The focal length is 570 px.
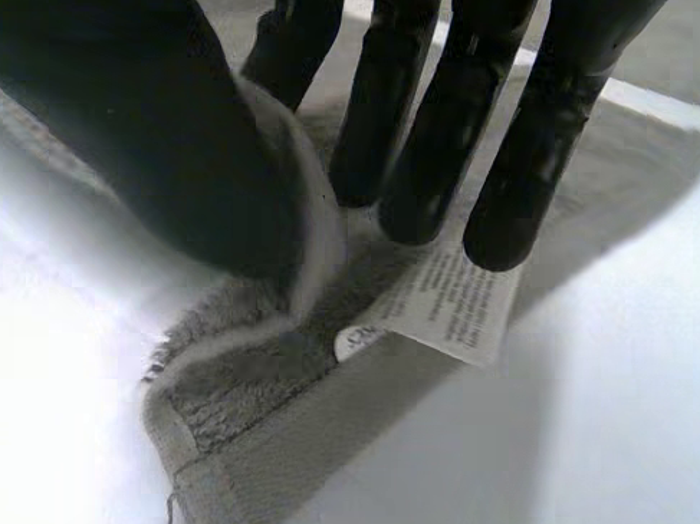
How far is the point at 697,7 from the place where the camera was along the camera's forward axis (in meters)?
0.498

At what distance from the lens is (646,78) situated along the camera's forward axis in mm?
538

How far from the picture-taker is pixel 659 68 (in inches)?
20.86

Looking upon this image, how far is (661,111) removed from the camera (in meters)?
0.503

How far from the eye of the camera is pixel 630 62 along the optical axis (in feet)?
1.768
